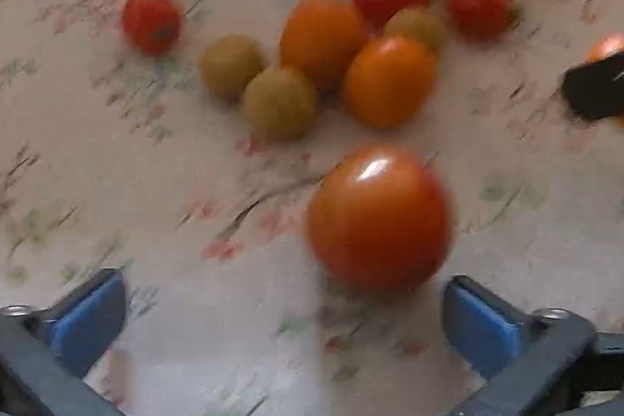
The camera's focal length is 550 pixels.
Which of the small orange near <390, 84> or the large red tomato near <381, 214> sits with a smaller gap to the image's lower border?
the large red tomato
If the image is revealed gradually from the bottom up, which of the large red tomato near <381, 214> or the small orange near <390, 84> appears first?
the large red tomato
